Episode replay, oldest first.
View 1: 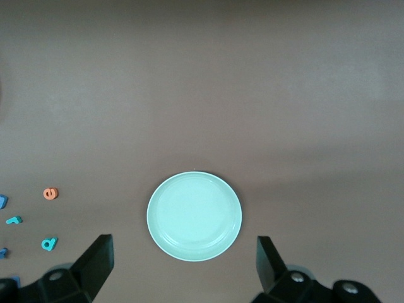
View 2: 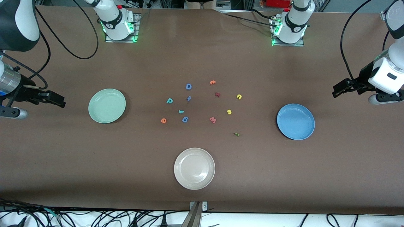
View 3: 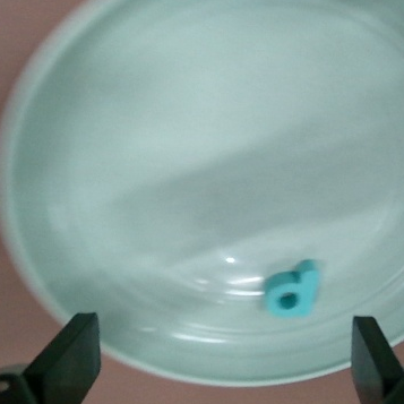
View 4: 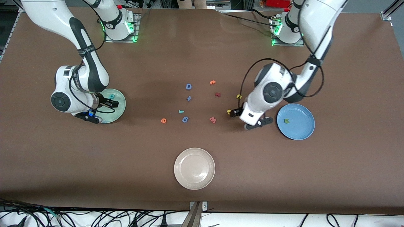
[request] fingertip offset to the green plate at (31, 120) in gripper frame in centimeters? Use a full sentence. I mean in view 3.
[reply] Using the gripper's own axes, the move from the fingertips to the green plate at (31, 120) is 6.6 cm to the left, 7.7 cm up and 0.8 cm back.
